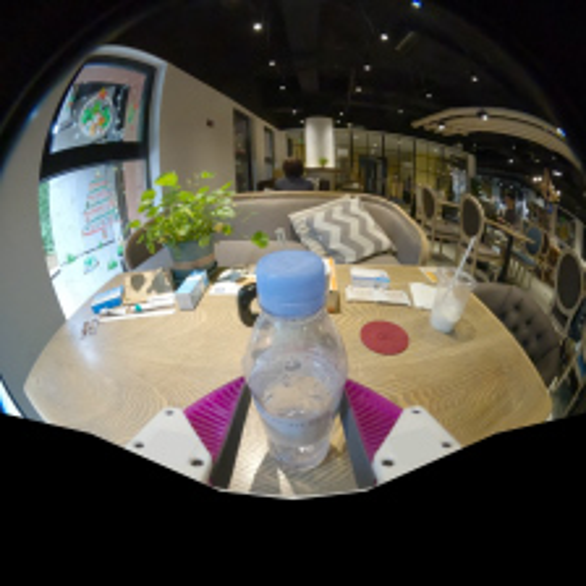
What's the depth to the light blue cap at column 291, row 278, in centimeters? 8 centimetres
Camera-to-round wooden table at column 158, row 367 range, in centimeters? 31 centimetres
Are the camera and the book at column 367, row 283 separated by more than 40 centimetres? Yes
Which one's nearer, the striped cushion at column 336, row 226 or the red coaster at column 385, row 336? The red coaster
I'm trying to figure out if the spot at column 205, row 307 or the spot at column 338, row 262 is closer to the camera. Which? The spot at column 205, row 307
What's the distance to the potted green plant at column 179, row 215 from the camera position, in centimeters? 47 centimetres
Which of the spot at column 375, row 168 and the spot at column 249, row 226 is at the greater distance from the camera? The spot at column 375, row 168
